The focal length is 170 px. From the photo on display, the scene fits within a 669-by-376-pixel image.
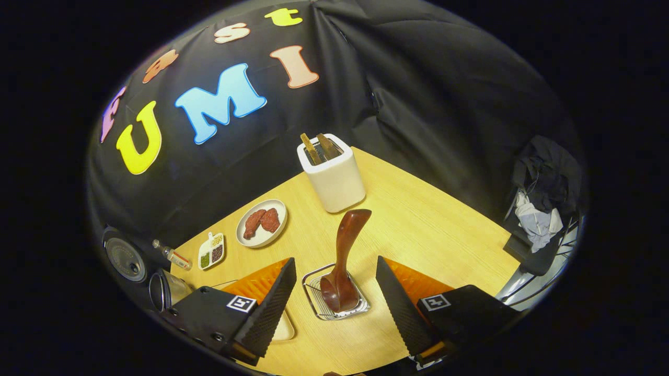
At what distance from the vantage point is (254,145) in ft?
2.187

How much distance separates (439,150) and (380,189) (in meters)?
0.498

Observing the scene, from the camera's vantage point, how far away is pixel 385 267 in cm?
12.0

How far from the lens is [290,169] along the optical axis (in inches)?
32.04

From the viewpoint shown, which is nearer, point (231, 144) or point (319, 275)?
point (319, 275)

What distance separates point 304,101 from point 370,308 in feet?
2.950

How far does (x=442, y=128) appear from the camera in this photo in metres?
0.611

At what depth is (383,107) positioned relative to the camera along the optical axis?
0.764m

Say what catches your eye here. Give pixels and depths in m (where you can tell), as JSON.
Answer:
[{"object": "wooden spoon", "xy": [345, 250], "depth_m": 0.183}, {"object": "white toaster", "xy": [334, 177], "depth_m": 0.381}, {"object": "small bottle", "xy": [171, 255]}, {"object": "chair", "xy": [544, 183]}, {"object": "light wooden table", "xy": [418, 224], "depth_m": 0.337}, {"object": "chopstick holder", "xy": [318, 298], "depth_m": 0.259}]

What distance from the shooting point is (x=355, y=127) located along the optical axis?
88.5 centimetres

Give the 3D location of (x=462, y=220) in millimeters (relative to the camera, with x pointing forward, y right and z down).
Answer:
(294, 289, 70)

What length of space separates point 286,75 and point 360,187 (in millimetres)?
696

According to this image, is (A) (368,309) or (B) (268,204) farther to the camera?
(B) (268,204)

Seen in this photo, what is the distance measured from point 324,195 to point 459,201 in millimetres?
344

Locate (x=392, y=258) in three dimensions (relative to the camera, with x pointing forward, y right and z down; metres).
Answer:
(0.296, 0.115, 0.149)

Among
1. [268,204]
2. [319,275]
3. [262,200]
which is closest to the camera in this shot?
[319,275]

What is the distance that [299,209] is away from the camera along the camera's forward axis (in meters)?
0.527

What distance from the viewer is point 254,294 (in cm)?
7.6
